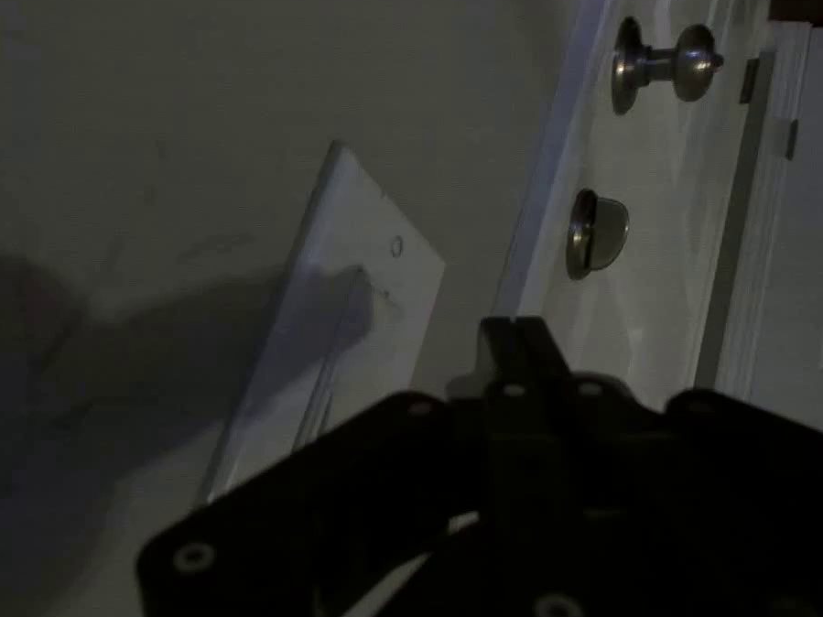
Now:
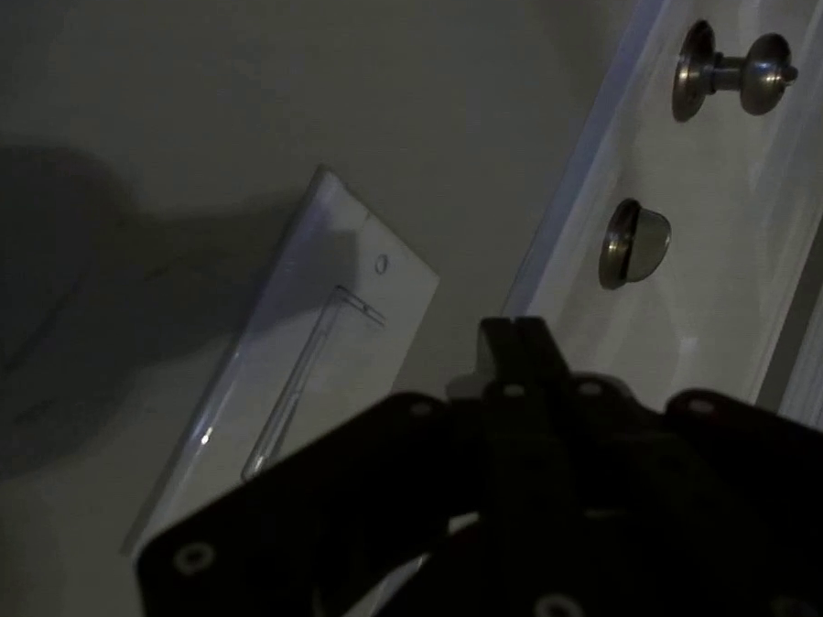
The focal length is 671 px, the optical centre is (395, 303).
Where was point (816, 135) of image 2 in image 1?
[717, 132]
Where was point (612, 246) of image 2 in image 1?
[577, 237]
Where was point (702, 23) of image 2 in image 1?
[630, 19]
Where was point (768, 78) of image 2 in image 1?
[699, 65]
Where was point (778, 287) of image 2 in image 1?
[700, 279]
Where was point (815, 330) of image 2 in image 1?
[735, 316]
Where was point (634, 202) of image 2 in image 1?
[590, 192]
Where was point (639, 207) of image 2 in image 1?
[595, 196]
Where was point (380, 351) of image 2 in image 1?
[400, 339]
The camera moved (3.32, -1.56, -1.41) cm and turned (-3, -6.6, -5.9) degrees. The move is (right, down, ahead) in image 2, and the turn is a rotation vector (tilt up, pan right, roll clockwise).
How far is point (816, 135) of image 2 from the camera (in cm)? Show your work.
In image 1: (717, 132)
Lens distortion: small
Without the rotation = (717, 132) rotated by (3, 6.6, 5.9) degrees = (843, 122)
Parallax in x = 843 − 816 = 27 px
Pixels from centre = 843 − 395 = 448 px
Depth = (focal length × move right − pixels from centre × move ahead) ÷ parallax = (671 × 3.32 − 448 × (-1.41)) ÷ 27 = (2227.72 − (-631.68)) ÷ 27 = 2859.4 ÷ 27 = 105.9 cm
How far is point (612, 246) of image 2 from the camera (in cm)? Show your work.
In image 1: (577, 237)
Lens distortion: small
Without the rotation = (577, 237) rotated by (3, 6.6, 5.9) degrees = (672, 222)
Parallax in x = 672 − 612 = 60 px
Pixels from centre = 672 − 395 = 277 px
Depth = (focal length × move right − pixels from centre × move ahead) ÷ parallax = (671 × 3.32 − 277 × (-1.41)) ÷ 60 = (2227.72 − (-390.57)) ÷ 60 = 2618.29 ÷ 60 = 43.6 cm
